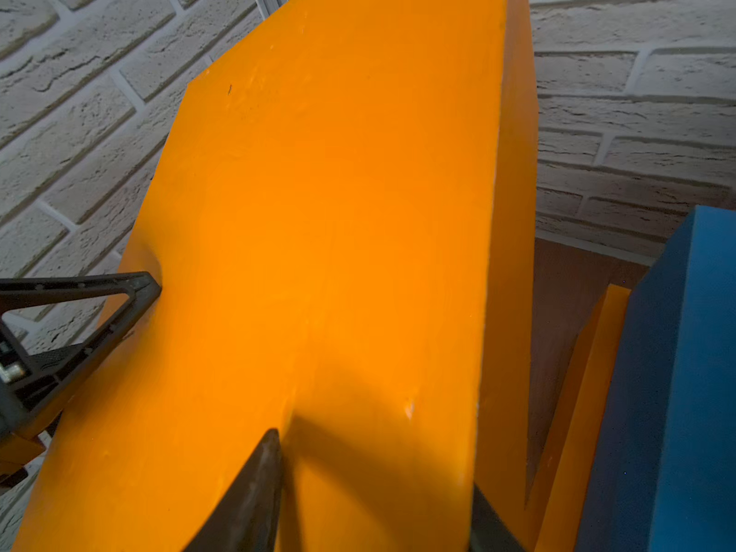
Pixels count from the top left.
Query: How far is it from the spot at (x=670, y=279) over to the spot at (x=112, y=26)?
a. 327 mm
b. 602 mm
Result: b
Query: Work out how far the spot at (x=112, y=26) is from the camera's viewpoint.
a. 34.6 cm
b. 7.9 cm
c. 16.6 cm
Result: a
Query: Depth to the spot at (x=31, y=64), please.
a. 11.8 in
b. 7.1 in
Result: a
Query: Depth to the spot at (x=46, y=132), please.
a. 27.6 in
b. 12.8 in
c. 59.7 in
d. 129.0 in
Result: b
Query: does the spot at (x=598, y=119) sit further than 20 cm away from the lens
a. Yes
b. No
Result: a
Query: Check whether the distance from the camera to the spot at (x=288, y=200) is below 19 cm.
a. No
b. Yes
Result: b
